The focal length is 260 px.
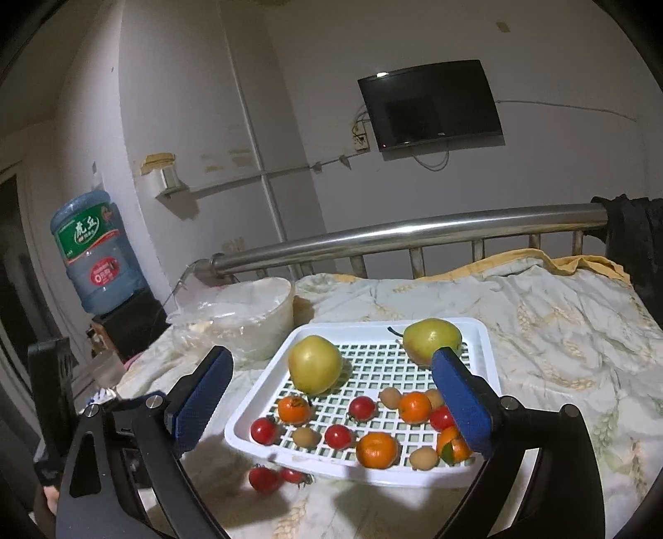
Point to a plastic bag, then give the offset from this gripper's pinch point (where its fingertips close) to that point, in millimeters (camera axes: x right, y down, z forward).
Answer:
(244, 319), offset (-132, 29, 249)

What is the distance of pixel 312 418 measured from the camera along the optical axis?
0.287 meters

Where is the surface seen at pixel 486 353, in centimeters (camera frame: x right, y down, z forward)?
(20.0, 9.7, 27.0)

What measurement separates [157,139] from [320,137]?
42.33 inches

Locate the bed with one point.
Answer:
(559, 332)

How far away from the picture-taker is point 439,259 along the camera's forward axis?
146.5 centimetres

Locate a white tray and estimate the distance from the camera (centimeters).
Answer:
[476, 332], 31.6 centimeters

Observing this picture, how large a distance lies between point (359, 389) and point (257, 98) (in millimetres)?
1425

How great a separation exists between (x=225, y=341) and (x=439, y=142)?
1.463m

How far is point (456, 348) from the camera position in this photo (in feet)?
0.932

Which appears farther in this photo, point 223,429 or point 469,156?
point 469,156

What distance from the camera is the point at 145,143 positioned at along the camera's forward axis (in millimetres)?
575

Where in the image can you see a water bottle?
(97, 253)

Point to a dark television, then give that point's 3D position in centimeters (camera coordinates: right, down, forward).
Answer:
(431, 106), at (55.8, -93.2, 108.2)

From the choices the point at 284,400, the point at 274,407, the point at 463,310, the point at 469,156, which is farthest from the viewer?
the point at 469,156

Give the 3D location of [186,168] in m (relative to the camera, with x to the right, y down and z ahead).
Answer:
(-0.504, -0.384, 0.741)

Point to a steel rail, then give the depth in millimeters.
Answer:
(406, 236), 514 millimeters

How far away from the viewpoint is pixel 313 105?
1.359m

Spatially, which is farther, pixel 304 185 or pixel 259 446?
pixel 304 185

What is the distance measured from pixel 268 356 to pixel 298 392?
113 millimetres

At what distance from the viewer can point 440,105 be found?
1.060 metres

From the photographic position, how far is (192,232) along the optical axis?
0.776 m

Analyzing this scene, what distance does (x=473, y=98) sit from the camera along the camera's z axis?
96.3cm
